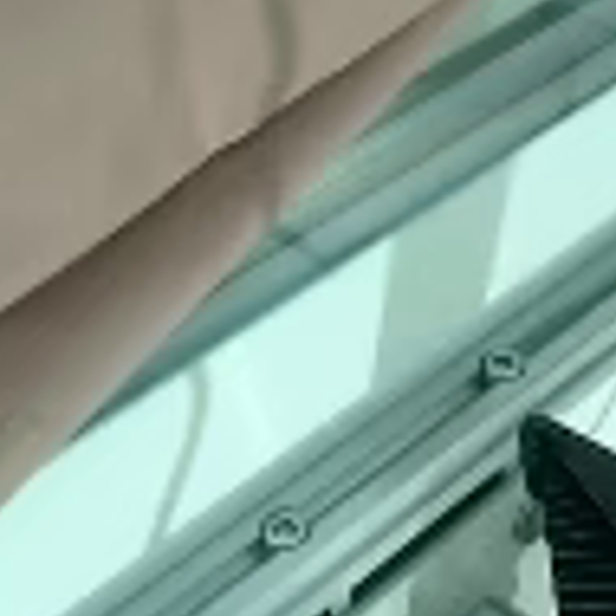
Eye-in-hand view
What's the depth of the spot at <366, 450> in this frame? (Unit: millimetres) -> around 369 millimetres
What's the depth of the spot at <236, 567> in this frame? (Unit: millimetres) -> around 349 millimetres
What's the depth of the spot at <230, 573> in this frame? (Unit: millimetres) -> around 348 millimetres
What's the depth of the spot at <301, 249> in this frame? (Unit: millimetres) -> around 323 millimetres
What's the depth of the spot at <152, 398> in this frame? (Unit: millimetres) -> around 300 millimetres
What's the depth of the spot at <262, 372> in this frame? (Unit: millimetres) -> around 324 millimetres
